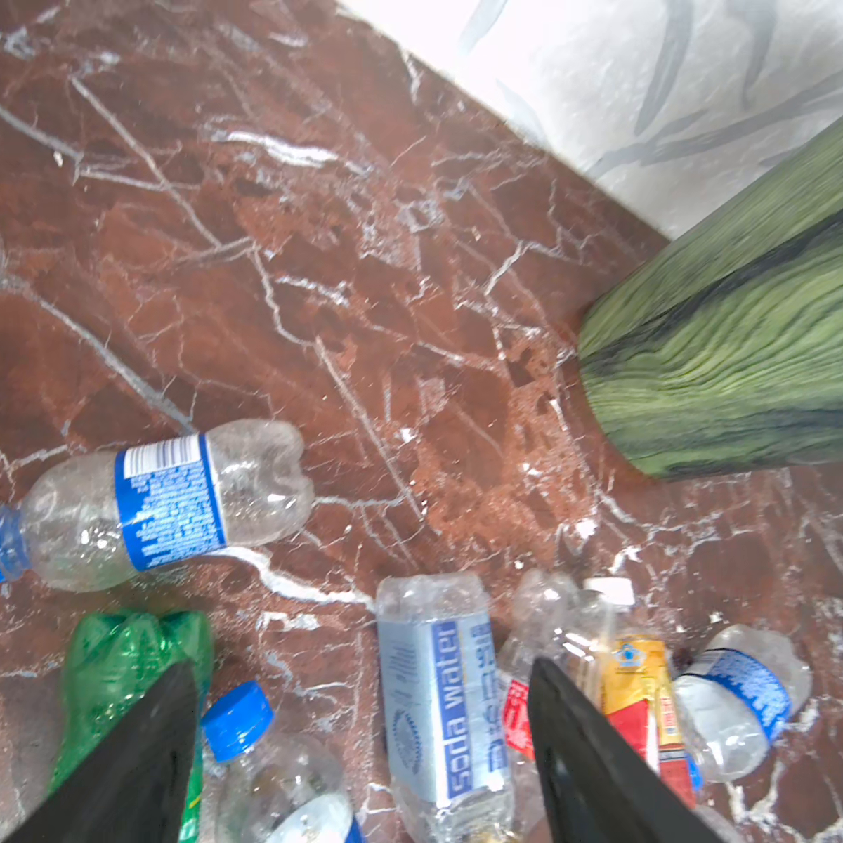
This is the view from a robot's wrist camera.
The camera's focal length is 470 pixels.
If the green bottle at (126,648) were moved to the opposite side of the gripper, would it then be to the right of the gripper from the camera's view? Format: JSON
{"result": "yes"}
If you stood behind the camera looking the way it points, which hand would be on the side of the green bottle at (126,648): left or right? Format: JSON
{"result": "left"}
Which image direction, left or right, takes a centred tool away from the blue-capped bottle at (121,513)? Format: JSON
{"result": "right"}
